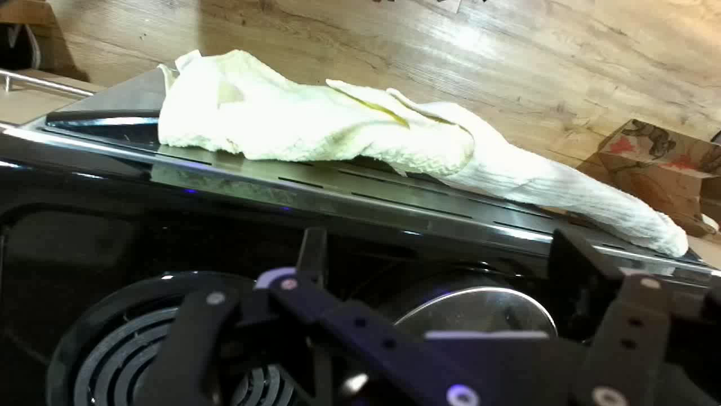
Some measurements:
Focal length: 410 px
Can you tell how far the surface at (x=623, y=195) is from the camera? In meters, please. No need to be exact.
Close to 0.47 m.
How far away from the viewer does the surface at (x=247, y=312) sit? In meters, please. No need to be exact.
About 0.11 m from the camera.
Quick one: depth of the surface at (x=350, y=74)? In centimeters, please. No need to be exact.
It's roughly 119 cm from the lens.
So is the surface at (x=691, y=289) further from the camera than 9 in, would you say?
yes
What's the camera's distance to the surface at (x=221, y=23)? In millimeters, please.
Roughly 1042 mm.
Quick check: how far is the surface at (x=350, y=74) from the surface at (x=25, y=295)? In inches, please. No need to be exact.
They're about 41 in apart.
